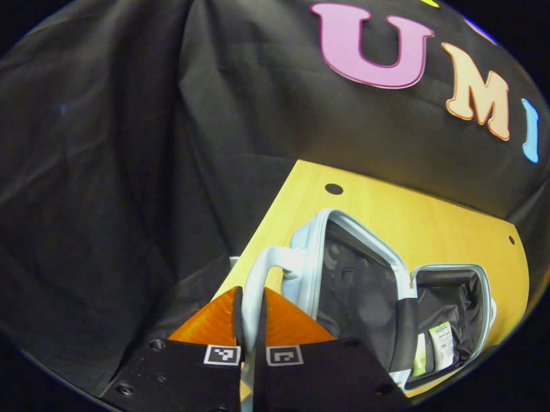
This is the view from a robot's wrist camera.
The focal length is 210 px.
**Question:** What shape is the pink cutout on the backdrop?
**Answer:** The letter U

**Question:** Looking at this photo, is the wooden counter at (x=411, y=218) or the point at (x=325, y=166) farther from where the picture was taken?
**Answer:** point at (x=325, y=166)

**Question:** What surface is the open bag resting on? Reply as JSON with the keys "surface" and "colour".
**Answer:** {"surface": "tabletop", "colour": "light yellowish wood"}

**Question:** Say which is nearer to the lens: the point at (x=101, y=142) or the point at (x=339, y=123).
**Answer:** point at (x=101, y=142)

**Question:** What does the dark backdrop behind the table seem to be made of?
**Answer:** It seems to be made of black fabric, hanging with visible folds.

